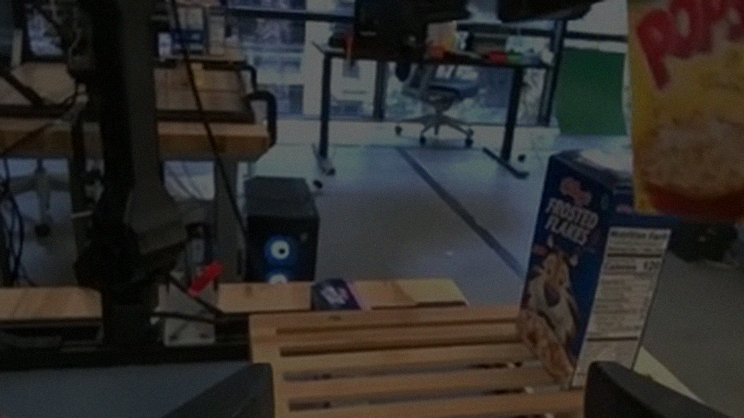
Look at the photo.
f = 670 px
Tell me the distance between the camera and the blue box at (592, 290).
approx. 0.359 meters
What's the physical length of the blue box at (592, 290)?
approx. 0.132 meters
